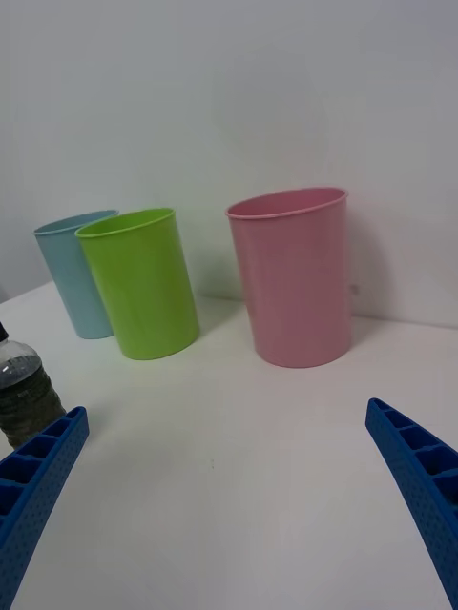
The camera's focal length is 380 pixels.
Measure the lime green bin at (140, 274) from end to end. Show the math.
Physical size ~ 26.4 cm
Endpoints: (123, 215), (154, 357)
Size in pixels = sqrt((154 - 123)**2 + (357 - 215)**2) = 145 px
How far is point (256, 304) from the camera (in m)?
0.526
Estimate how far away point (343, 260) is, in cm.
49.5
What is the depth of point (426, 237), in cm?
52.7
